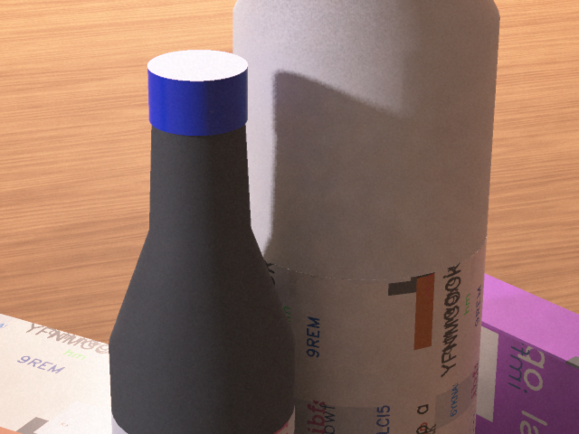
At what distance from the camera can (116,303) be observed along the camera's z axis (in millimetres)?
848

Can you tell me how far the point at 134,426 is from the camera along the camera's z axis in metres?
0.501

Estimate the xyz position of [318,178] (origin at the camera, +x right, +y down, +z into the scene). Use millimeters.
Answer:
(9, -12, 506)

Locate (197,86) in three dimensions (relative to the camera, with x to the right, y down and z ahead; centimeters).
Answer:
(-2.7, -3.8, 46.4)

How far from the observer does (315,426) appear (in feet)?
1.778

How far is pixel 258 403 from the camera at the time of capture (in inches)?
19.53

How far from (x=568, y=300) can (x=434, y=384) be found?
329mm

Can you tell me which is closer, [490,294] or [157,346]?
[157,346]

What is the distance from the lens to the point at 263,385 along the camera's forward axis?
0.495m

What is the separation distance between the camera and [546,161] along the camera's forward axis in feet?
3.423

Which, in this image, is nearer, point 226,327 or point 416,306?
point 226,327

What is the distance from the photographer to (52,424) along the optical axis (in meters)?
0.702

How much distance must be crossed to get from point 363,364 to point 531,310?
130 millimetres

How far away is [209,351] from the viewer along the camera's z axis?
1.594ft

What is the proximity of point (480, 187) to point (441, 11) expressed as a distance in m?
0.067

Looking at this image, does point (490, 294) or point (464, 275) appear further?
point (490, 294)

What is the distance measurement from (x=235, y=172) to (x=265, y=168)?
38 millimetres
